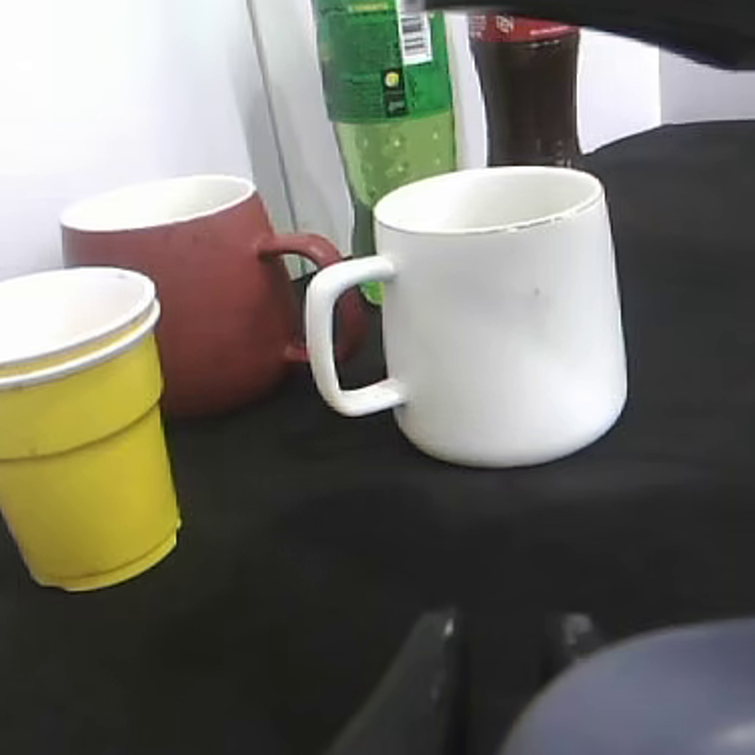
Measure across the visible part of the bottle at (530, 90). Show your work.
Actual size ≈ 5.2 cm
Opposite edges: (483, 90), (575, 90)
Size in pixels = 575 - 483 = 92 px
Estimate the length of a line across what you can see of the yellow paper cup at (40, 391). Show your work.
Actual size ≈ 10.2 cm
Opposite edges: (18, 278), (80, 588)
Size in pixels = sqrt((80 - 18)^2 + (588 - 278)^2) = 316 px
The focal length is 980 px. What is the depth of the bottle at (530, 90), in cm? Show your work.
Depth = focal length * actual size / size in pixels = 980 * 5.2 / 92 = 55.4 cm
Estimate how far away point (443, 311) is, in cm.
32.7
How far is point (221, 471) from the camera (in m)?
0.361
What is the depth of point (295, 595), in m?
0.288
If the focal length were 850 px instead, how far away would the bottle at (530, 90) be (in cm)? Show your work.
Depth = focal length * actual size / size in pixels = 850 * 5.2 / 92 = 48.0 cm
